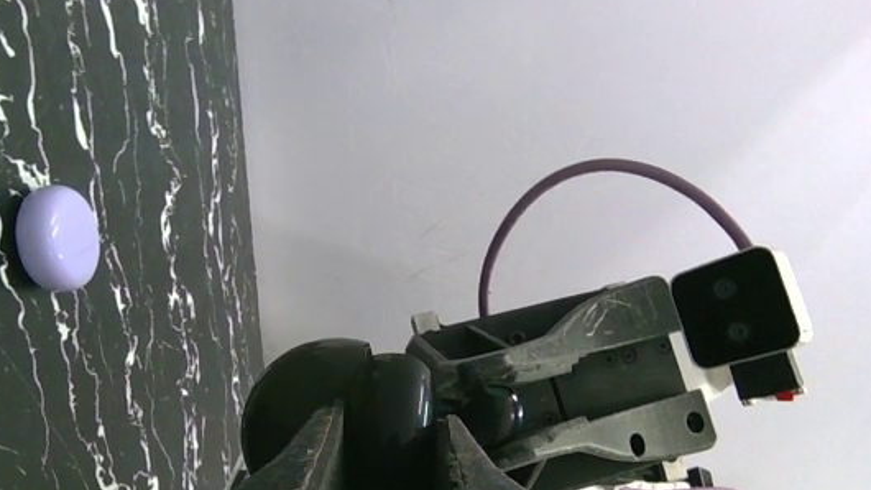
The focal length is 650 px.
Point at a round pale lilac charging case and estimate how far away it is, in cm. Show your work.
Location: (56, 227)
Edge pixels: (57, 184), (57, 290)
Apparent span = 290 - 184 = 106 px
True span: about 4.8 cm
Depth = focal length * true span / apparent span = 650 * 4.8 / 106 = 29.4 cm
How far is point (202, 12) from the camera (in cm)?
54.1
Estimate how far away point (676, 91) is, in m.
0.671
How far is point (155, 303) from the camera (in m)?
0.446
